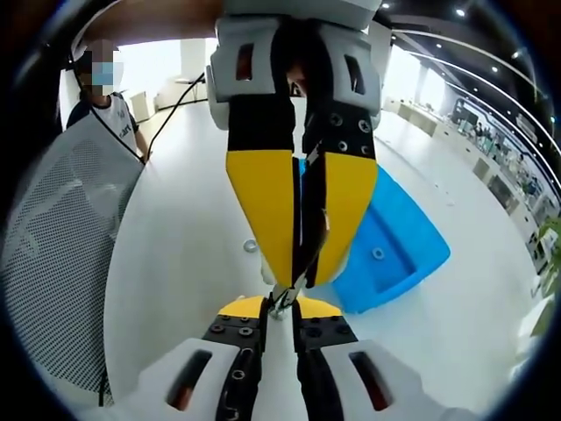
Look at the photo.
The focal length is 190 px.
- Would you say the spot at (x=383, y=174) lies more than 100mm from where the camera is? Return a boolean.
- True
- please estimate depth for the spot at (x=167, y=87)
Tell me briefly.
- Around 2787mm.
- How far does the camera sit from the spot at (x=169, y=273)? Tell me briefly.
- Estimated at 150mm.
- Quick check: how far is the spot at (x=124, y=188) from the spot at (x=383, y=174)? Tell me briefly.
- approx 395mm
